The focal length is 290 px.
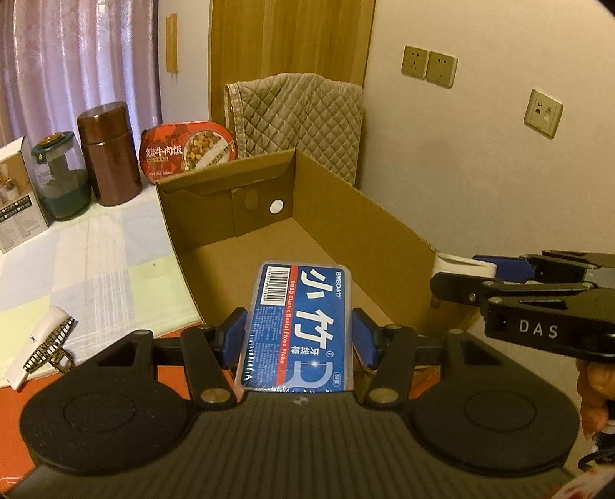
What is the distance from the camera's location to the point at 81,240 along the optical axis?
41.2 centimetres

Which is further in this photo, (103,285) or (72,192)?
(72,192)

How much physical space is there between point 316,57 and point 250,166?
51.2cm

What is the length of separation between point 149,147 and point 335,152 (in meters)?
0.524

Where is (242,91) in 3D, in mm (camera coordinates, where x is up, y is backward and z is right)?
(349, -577, -134)

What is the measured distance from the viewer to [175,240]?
394 mm

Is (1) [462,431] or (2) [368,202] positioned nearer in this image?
(1) [462,431]

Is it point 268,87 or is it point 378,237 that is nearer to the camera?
point 378,237

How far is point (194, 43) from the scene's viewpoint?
0.579 meters

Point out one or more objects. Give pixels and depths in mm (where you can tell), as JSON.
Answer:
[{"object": "gold clip", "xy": [42, 346]}, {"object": "open cardboard box", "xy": [358, 215], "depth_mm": 348}, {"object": "green-lidded glass jar", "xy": [60, 180]}, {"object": "meal bowl", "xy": [188, 150], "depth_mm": 529}, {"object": "brown flask", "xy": [108, 154], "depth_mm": 437}, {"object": "white carton", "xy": [15, 192]}]

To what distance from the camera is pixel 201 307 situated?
34.6 centimetres

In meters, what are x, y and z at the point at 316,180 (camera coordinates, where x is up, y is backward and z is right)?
(0.091, -0.401, 0.022)

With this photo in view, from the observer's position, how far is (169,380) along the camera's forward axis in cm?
26.4

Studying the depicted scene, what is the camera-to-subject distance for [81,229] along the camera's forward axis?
432mm

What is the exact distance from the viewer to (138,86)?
107.8 centimetres

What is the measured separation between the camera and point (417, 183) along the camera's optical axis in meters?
0.807

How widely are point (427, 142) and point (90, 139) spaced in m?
0.828

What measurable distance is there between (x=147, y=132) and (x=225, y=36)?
0.932ft
